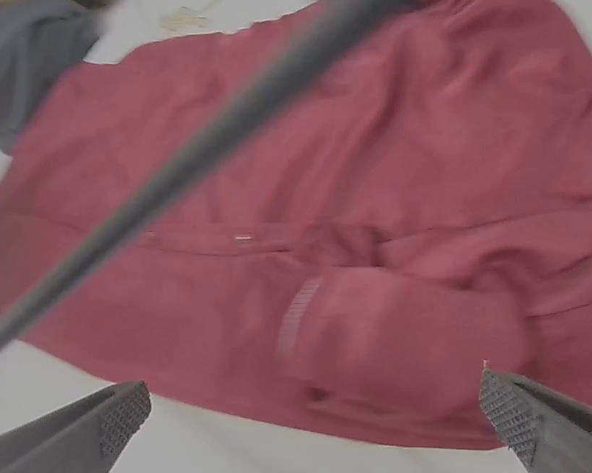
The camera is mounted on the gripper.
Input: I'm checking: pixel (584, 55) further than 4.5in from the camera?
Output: Yes
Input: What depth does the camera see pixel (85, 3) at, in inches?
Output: 20.1in
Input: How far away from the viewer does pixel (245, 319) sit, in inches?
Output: 9.8in
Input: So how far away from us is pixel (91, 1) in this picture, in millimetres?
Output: 509mm
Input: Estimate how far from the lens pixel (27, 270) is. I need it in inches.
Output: 13.1in
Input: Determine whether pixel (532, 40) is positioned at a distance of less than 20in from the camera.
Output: Yes
